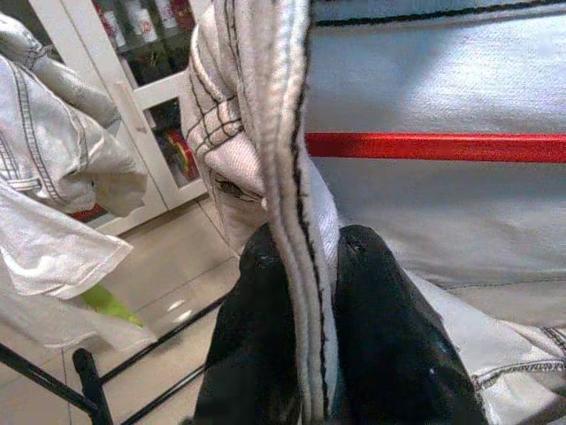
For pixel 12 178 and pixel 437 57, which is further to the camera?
pixel 12 178

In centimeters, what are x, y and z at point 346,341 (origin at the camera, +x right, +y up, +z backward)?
(1.1, -2.2, -6.4)

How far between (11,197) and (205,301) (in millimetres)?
640

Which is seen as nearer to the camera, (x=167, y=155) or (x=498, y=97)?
(x=498, y=97)

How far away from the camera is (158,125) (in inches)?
39.92

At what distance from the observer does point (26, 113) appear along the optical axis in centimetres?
32.1

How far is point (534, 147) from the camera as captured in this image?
8.0cm

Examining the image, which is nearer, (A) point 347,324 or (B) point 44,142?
(A) point 347,324

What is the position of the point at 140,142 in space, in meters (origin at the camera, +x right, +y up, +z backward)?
(-0.402, 0.201, -0.982)

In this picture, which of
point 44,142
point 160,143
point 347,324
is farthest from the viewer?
point 160,143

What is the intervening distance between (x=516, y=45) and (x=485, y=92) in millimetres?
11

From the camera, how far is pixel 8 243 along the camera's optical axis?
36.8cm

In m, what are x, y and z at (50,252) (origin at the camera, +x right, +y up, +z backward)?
(-0.256, -0.041, -0.387)

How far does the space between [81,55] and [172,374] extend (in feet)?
2.587

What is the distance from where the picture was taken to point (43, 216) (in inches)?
14.62

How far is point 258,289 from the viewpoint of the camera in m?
0.064

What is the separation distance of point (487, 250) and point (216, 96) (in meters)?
0.092

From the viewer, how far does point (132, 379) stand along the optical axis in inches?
32.72

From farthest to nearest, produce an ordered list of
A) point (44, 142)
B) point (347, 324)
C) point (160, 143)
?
point (160, 143)
point (44, 142)
point (347, 324)

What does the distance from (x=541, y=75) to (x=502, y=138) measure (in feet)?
0.052

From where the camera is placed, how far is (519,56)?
0.258ft

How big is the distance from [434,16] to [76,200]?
0.430 metres

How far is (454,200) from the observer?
0.099m
